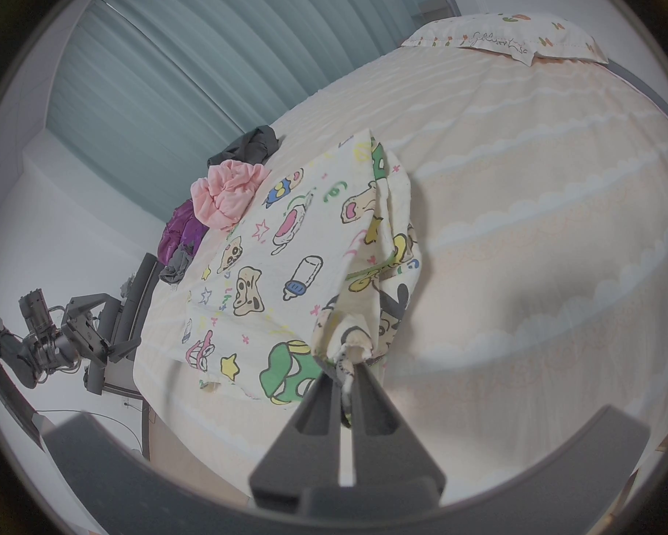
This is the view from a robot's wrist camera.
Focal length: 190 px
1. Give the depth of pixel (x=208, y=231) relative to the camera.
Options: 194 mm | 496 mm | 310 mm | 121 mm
496 mm
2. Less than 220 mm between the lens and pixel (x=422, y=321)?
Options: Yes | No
Yes
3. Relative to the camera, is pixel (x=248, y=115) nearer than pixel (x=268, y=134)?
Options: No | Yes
No
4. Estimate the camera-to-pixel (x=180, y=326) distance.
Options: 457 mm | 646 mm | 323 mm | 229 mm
323 mm
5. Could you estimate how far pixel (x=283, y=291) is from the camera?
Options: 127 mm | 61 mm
127 mm
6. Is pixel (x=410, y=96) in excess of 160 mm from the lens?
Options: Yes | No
Yes
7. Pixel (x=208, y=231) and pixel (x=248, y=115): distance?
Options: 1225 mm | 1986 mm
1225 mm
